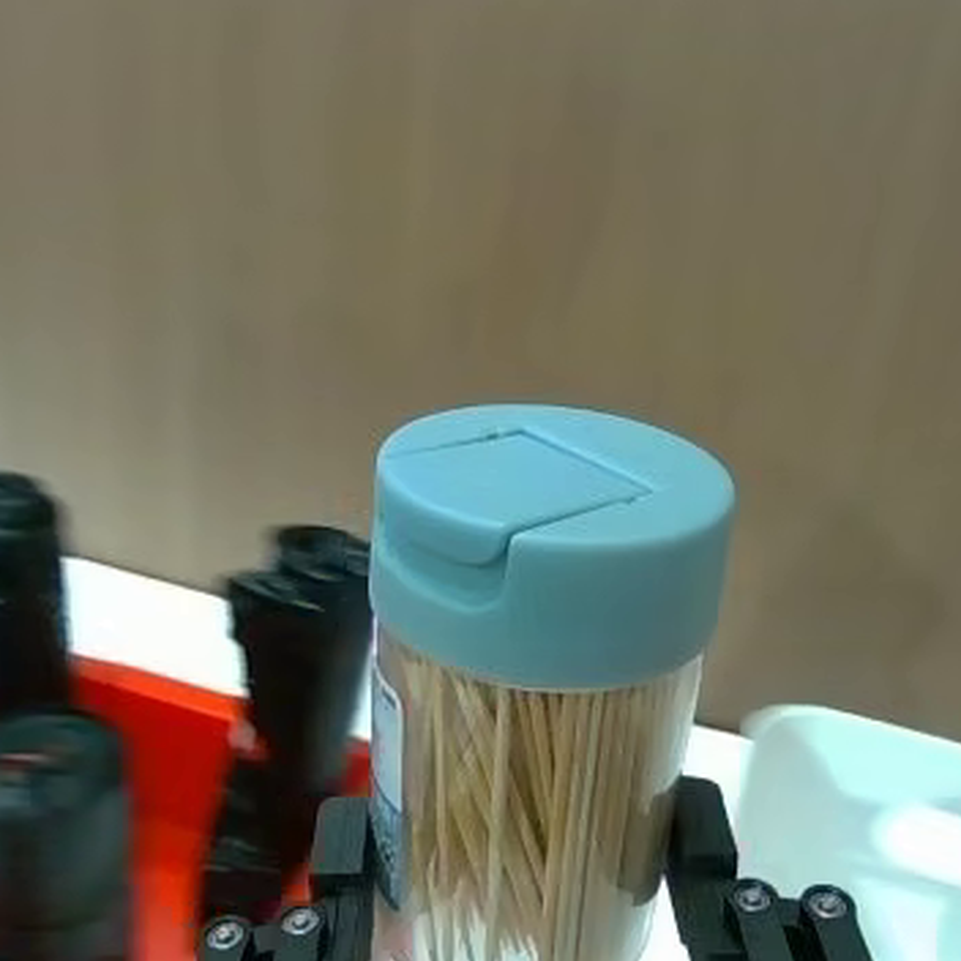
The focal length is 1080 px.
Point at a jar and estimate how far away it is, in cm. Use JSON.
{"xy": [550, 544], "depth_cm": 11.5}
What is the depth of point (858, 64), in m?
0.418
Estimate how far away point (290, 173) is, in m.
0.507
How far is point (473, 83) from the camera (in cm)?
46.6
